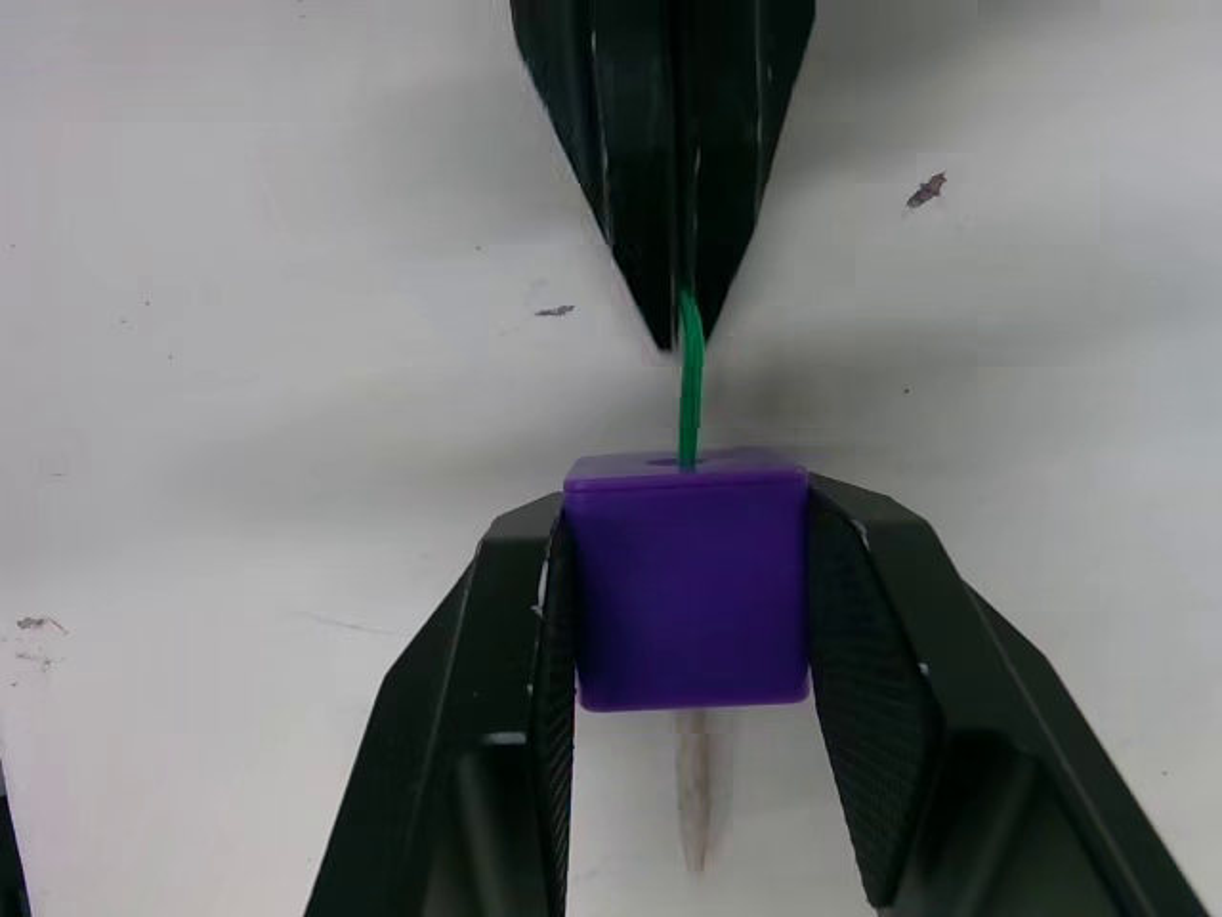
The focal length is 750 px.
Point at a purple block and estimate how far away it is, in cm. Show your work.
Pixel: (690, 554)
Edge pixels: (684, 471), (694, 706)
Span in the image = sqrt((694 - 684)^2 + (706 - 471)^2) = 235 px
Physical span: about 2.8 cm
Distance from the camera = focal length * physical span / span in the image = 750 * 2.8 / 235 = 8.9 cm
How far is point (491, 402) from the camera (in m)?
0.116
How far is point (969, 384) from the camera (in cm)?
11.4
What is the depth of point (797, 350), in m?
0.114
